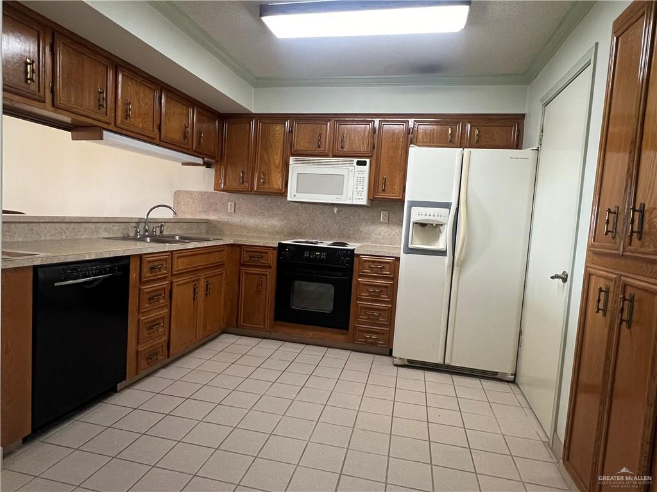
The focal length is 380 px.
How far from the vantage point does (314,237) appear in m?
3.91

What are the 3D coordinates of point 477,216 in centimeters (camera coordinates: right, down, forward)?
(110, -22, 279)

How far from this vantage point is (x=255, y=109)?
3719 mm

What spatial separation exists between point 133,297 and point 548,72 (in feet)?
10.4

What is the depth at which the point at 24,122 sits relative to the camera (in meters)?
4.31

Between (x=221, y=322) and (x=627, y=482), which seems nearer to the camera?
(x=627, y=482)

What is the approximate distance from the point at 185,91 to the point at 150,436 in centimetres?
256

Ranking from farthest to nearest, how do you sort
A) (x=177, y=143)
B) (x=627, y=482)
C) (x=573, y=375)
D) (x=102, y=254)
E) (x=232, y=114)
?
(x=232, y=114), (x=177, y=143), (x=102, y=254), (x=573, y=375), (x=627, y=482)

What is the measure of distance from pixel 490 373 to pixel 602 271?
1.62 metres

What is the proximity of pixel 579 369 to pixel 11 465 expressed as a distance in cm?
254

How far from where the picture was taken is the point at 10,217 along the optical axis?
7.13ft

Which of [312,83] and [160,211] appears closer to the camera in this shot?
[312,83]

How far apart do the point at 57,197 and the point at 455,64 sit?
15.2 feet

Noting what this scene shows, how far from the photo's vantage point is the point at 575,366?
173 centimetres

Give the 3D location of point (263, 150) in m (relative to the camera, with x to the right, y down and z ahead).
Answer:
(-0.64, -0.94, 3.73)

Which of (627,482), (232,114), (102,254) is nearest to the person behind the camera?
(627,482)

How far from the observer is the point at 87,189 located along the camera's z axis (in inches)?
181

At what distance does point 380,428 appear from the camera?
83.0 inches

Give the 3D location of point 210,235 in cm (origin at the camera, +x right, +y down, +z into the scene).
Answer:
(-127, -11, 405)

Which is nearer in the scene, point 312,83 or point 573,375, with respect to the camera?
point 573,375

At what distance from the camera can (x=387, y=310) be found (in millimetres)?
3242

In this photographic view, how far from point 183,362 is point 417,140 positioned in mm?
2691

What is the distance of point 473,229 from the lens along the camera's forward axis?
2801mm
